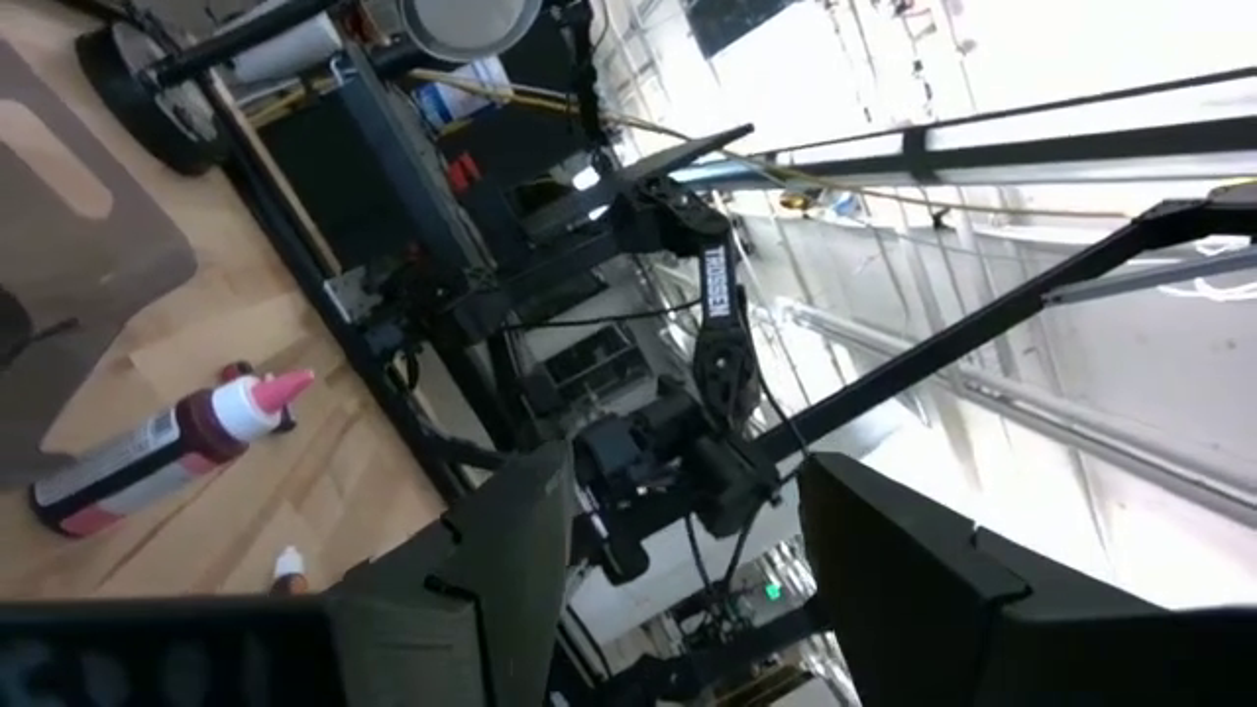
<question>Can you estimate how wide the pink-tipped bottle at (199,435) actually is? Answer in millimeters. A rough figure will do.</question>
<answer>32 millimetres</answer>
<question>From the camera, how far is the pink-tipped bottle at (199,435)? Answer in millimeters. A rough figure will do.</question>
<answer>278 millimetres</answer>
